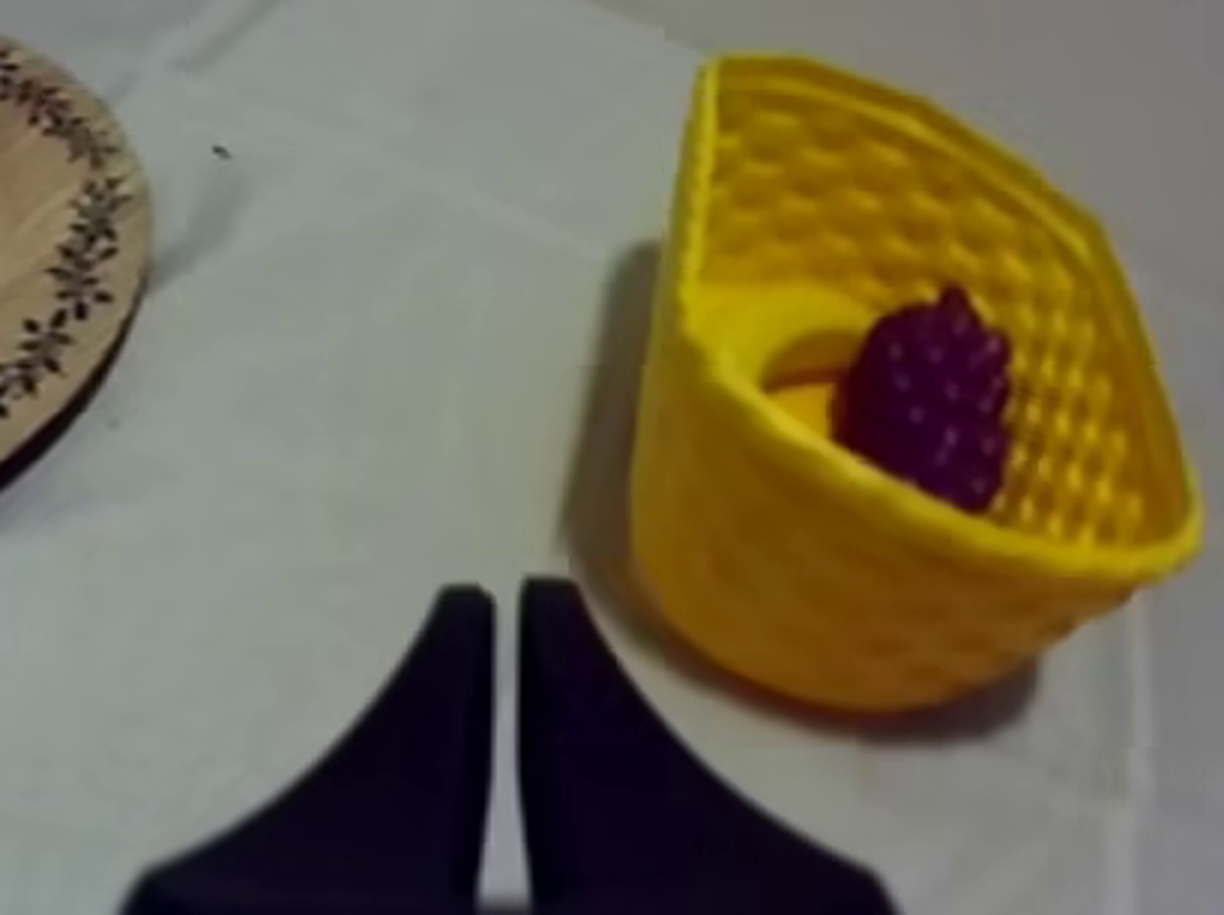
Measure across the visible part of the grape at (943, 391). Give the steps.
Real span ≈ 6.2 cm
Edge pixels: (859, 344), (1006, 426)
Span in pixels = √((1006 − 859)² + (426 − 344)²) = 168 px
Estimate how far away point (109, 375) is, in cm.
34.8
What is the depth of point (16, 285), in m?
0.352
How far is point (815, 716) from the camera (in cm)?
33.9
